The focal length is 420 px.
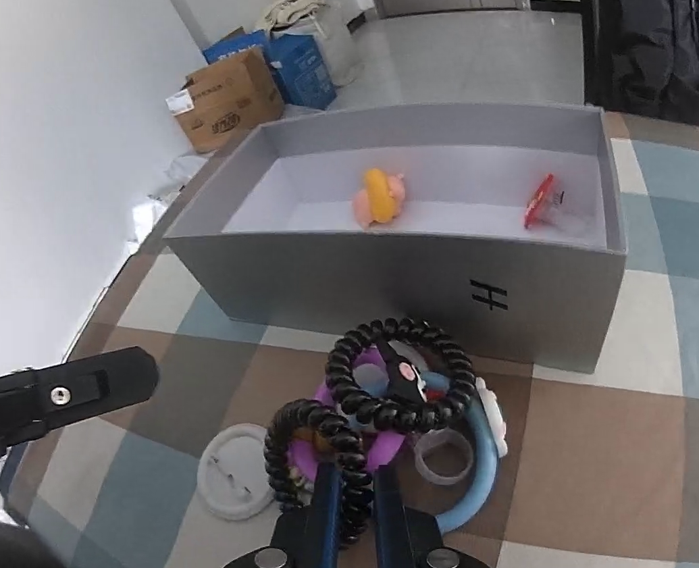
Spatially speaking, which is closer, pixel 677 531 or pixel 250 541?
pixel 677 531

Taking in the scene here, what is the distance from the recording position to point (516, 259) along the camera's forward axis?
11.3 cm

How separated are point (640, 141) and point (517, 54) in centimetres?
149.9

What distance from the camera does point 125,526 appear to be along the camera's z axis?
0.15m

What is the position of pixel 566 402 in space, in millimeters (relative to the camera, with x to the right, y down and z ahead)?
(80, 40, 134)

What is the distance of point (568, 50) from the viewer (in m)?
1.34

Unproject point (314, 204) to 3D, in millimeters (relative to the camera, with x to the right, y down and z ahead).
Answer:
(-22, -50, 261)

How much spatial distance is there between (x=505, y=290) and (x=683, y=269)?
0.370 feet

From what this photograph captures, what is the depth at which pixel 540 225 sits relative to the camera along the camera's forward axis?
0.19 metres

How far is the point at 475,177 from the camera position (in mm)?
204

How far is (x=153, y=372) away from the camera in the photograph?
0.420ft

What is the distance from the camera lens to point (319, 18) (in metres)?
1.26

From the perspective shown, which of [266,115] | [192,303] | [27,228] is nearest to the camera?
[192,303]

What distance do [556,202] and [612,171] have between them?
0.06 m

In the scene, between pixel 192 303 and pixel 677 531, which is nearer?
pixel 677 531

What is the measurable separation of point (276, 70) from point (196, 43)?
1.056 feet

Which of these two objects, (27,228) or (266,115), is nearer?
(27,228)

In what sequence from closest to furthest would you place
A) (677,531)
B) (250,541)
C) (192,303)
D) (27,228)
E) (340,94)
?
(677,531)
(250,541)
(192,303)
(27,228)
(340,94)

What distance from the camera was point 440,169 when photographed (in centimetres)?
21.0

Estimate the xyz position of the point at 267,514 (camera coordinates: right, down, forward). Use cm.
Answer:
(-3.3, 8.7, 14.0)

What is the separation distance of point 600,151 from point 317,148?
0.15 meters

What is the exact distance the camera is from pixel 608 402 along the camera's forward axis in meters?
0.13

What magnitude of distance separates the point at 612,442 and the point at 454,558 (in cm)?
8.9
